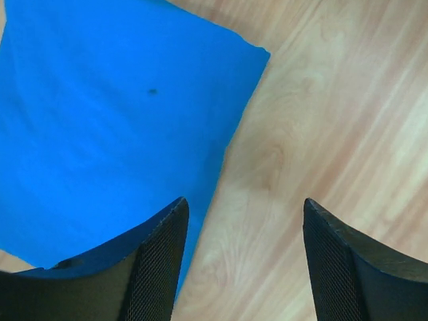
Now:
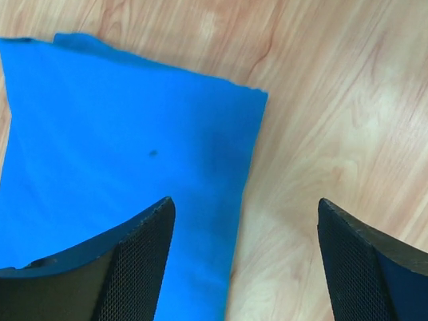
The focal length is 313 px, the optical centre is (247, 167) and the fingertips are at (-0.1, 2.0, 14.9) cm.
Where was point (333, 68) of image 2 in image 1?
out of view
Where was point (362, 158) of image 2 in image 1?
[329, 71]
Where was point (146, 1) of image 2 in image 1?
out of view
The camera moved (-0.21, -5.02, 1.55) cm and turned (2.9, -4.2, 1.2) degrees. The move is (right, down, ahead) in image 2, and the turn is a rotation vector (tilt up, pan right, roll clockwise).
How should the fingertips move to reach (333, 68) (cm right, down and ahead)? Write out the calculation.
In image 1: out of view, so can't triangulate
Depth ≈ 19.2 cm
Right of the camera = (x - centre x) * depth / focal length = (333 - 247) * 19.2 / 313 = 5.3 cm
Down from the camera = (y - centre y) * depth / focal length = (68 - 167) * 19.2 / 313 = -6.1 cm
From the fingertips = (right, down, depth) - fingertips = (5.3, -6.1, 19.2) - (-0.1, 2.0, 14.9) = (5.4, -8.1, 4.3) cm
Would the fingertips close on that exact spot? no
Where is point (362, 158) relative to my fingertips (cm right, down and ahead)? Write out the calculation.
In image 1: (329, 71)
Lens distortion: small
Corrected for the turn = (329, 71) rotated by (-2.9, 4.2, -1.2) degrees = (351, 84)
Parallax in y = 84 - 158 = -74 px
Pixels from centre = 84 - 167 = -83 px
Depth = (focal length * move down - pixels from centre * move ahead) / parallax = (313 * (-5.02) - (-83) * 1.55) / (-74) = (-1571.26 - (-128.65)) / (-74) = -1442.61 / (-74) = 19.5 cm
Right of the camera = (x - centre x) * depth / focal length = (362 - 247) * 19.5 / 313 = 7.2 cm
Down from the camera = (y - centre y) * depth / focal length = (158 - 167) * 19.5 / 313 = -0.6 cm
From the fingertips = (right, down, depth) - fingertips = (7.2, -0.6, 19.5) - (-0.1, 2.0, 14.9) = (7.3, -2.6, 4.6) cm
Would the fingertips close on that exact spot? no
